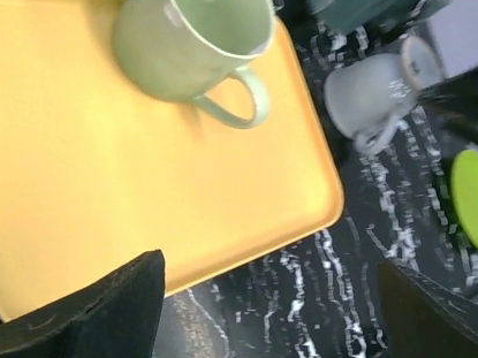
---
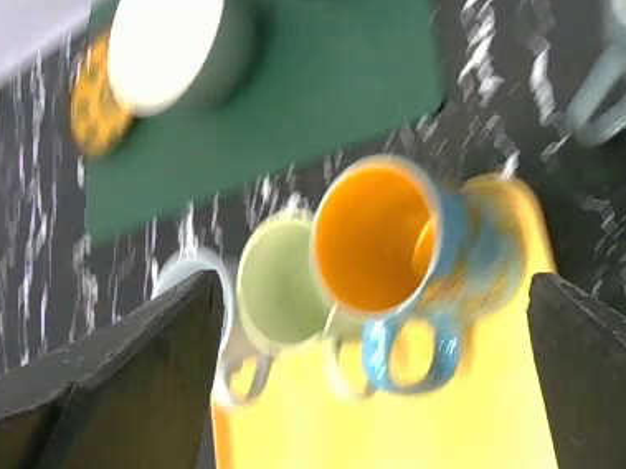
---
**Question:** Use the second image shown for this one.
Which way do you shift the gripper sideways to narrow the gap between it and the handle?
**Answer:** right

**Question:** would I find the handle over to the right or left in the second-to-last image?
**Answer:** right

